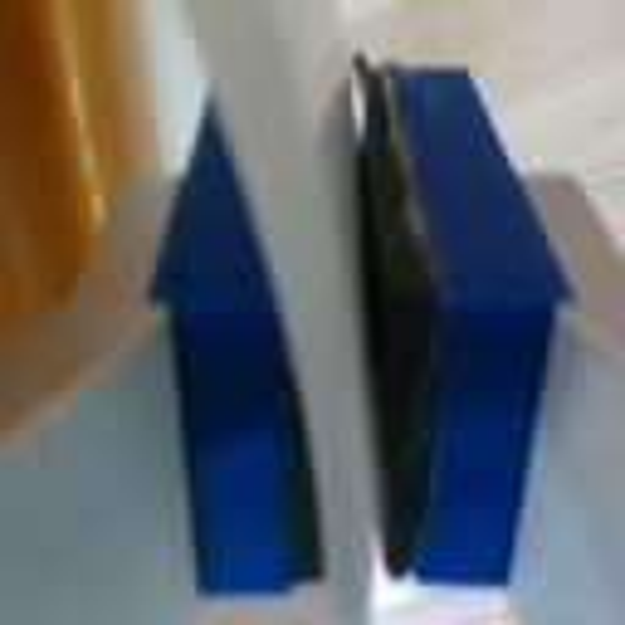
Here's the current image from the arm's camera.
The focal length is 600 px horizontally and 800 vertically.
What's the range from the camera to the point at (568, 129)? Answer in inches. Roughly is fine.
Its depth is about 12 in.

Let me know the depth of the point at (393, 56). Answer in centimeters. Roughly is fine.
Around 28 cm.

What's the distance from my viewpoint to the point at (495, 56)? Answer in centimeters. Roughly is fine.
The camera is 28 cm from the point at (495, 56).

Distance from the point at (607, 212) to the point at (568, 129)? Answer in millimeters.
Approximately 45 mm.

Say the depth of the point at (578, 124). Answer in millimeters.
The point at (578, 124) sits about 298 mm away.

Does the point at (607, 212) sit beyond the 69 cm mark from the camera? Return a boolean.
False

